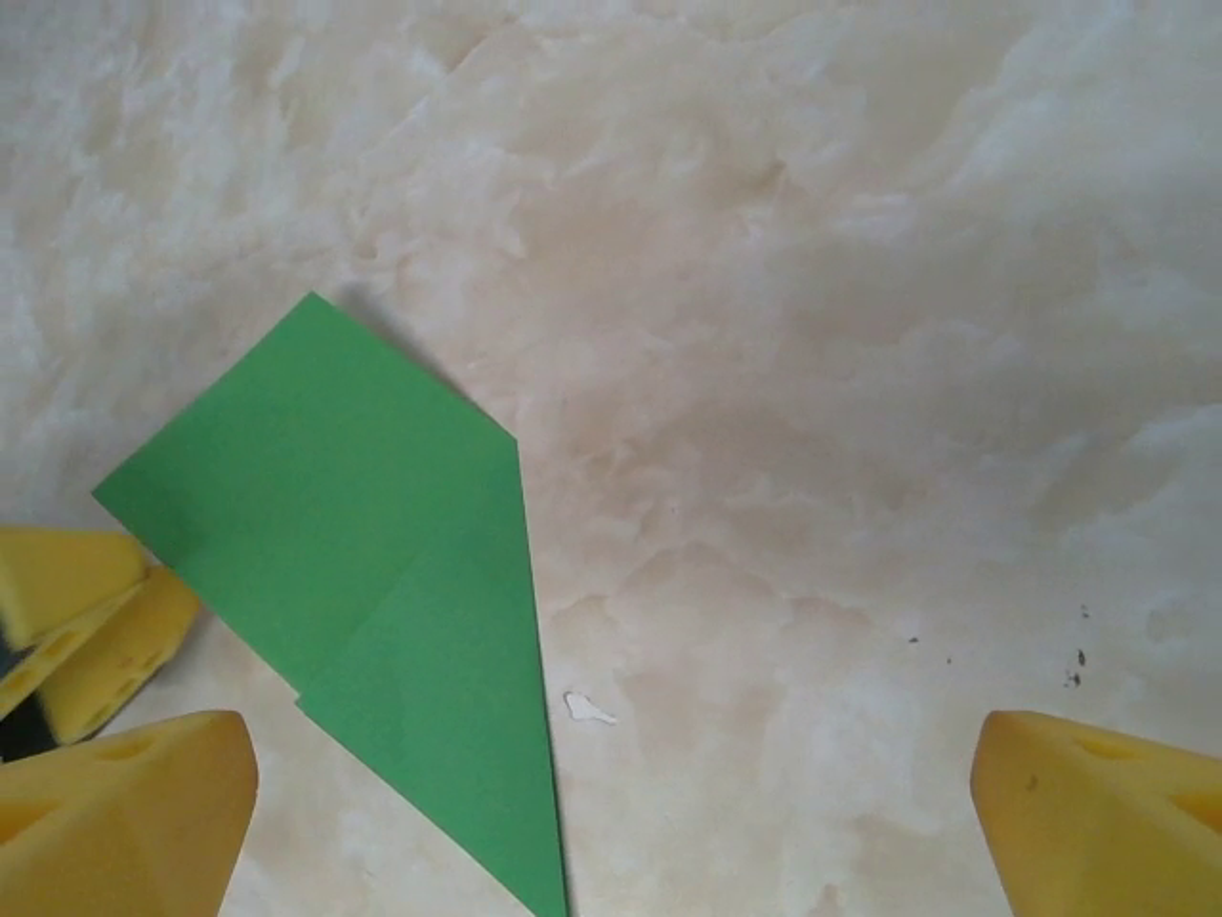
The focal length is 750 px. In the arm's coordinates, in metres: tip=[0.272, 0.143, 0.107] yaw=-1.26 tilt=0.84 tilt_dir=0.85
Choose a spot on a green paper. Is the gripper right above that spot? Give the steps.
Green paper: pixel (329, 495)
Spot straight below the gripper: (821, 703)
Error right in the image ~ -0.142 m
Error up in the image ~ 0.060 m
Image right, in the arm's axes = (cos(yaw), sin(yaw)) = (cos(-1.26), sin(-1.26)) = (0.306, -0.952)
Image up, in the arm's axes = (-sin(yaw), cos(yaw)) = (0.952, 0.306)
Move = error right * image right + error up * image up = -0.142 * (0.306, -0.952) + 0.060 * (0.952, 0.306) = (0.014, 0.154) m
New position = tip + move = (0.272, 0.143) + (0.014, 0.154) = (0.286, 0.297) m
Length of the move = sqrt(0.014**2 + 0.154**2) = 0.155 m
Lined up (within 0.02 m)? 0.155 >= 0.02, so no
